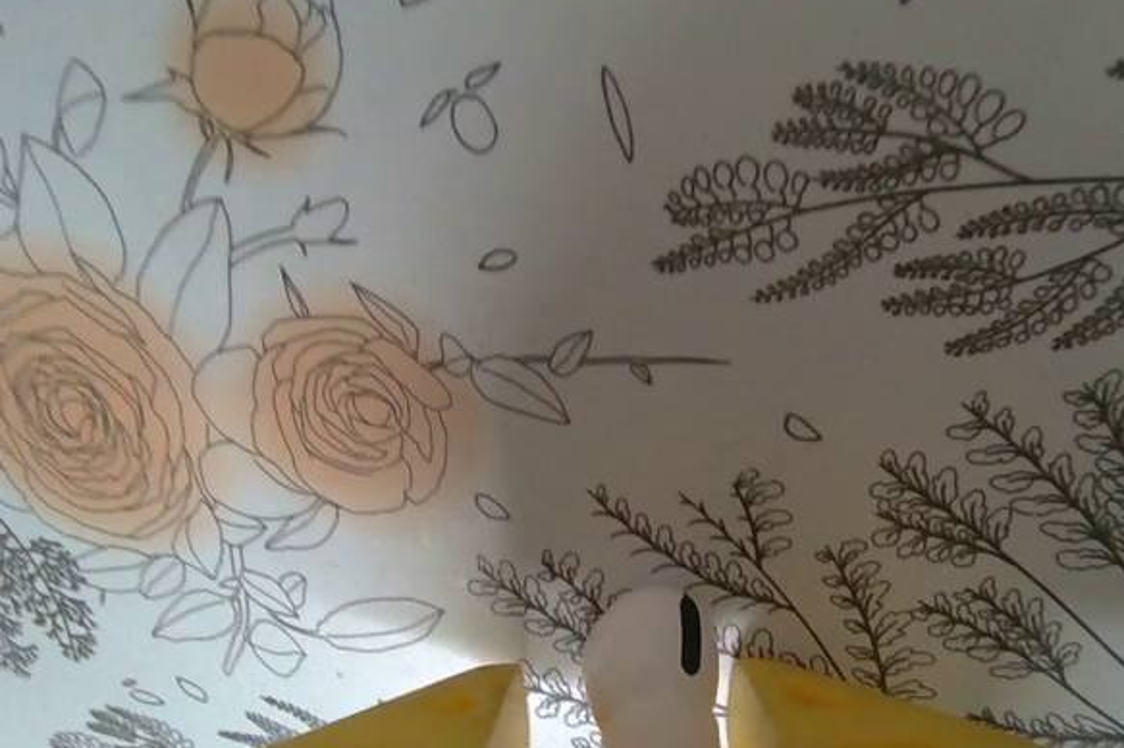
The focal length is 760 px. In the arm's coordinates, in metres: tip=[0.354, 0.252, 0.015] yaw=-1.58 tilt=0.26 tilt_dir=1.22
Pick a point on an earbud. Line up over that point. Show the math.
Earbud: pixel (648, 656)
Going straight down, the gripper lands at: (632, 696)
Offset right in the picture ~ 0.002 m
Offset up in the picture ~ 0.009 m
Picture right, in the arm's axes = (cos(yaw), sin(yaw)) = (cos(-1.58), sin(-1.58)) = (-0.009, -1.000)
Picture up, in the arm's axes = (-sin(yaw), cos(yaw)) = (1.000, -0.009)
Move = offset right * picture right + offset up * picture up = 0.002 * (-0.009, -1.000) + 0.009 * (1.000, -0.009) = (0.009, -0.002) m
Goal = tip + move = (0.354, 0.252) + (0.009, -0.002) = (0.363, 0.250) m
Length of the move = sqrt(0.009**2 + (-0.002)**2) = 0.009 m
Lined up to begin with (within 0.02 m)? 0.009 < 0.02, so yes
